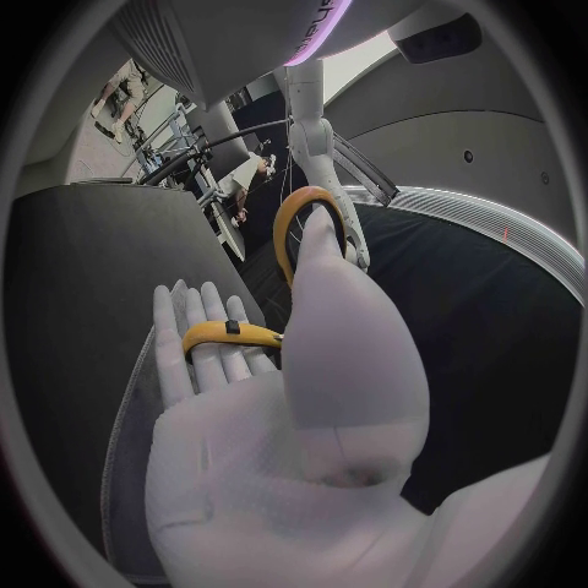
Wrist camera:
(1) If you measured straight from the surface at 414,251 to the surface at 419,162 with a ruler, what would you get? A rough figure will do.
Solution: 61 centimeters
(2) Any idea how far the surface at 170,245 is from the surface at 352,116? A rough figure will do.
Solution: 190 centimeters
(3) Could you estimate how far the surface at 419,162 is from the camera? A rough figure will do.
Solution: 93 centimeters
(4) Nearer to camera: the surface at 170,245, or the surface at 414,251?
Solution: the surface at 170,245
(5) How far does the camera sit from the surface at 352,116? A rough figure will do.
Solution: 126 centimeters
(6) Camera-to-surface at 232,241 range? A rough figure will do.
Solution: 150 centimeters
